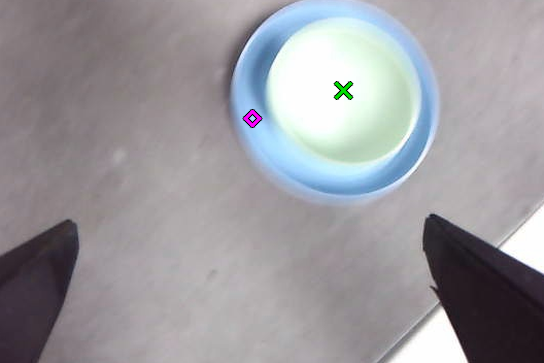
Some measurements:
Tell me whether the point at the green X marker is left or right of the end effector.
Right.

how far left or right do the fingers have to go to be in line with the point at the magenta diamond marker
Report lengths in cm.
0.2 centimeters to the left.

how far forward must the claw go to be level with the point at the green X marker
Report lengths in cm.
34.4 centimeters.

